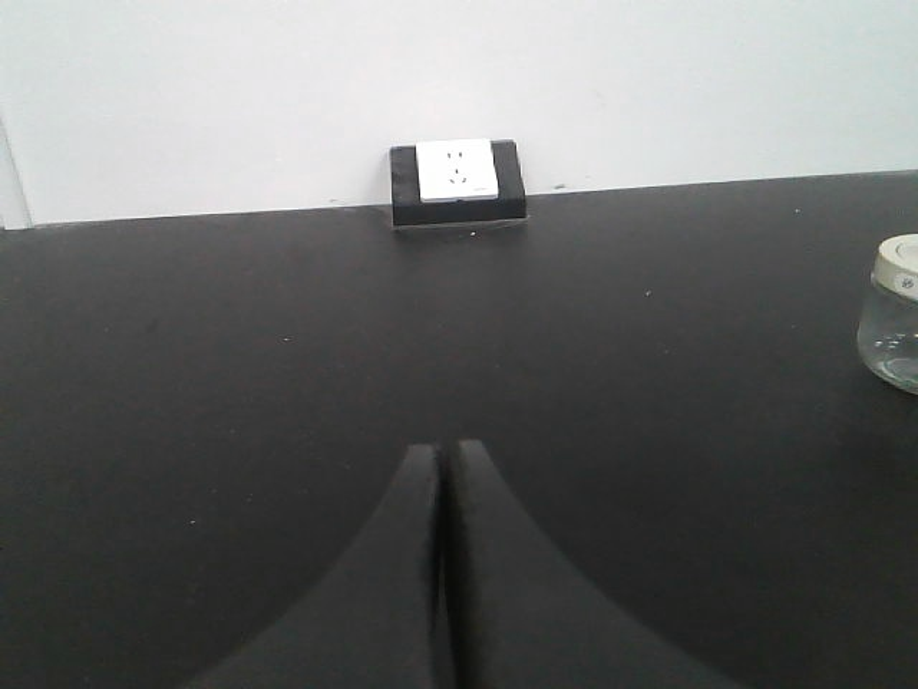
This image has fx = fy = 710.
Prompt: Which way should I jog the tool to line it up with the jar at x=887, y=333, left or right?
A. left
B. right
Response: B

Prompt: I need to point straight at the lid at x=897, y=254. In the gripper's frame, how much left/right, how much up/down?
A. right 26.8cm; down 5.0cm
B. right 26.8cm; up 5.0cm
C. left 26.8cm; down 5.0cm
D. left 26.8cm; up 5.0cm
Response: A

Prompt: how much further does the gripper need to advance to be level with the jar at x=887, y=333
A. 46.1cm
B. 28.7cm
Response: B

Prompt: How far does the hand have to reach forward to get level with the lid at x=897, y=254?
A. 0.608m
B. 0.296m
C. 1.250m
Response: B

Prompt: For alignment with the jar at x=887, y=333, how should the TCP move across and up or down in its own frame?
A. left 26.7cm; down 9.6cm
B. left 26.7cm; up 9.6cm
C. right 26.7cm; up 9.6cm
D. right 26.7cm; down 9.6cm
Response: D

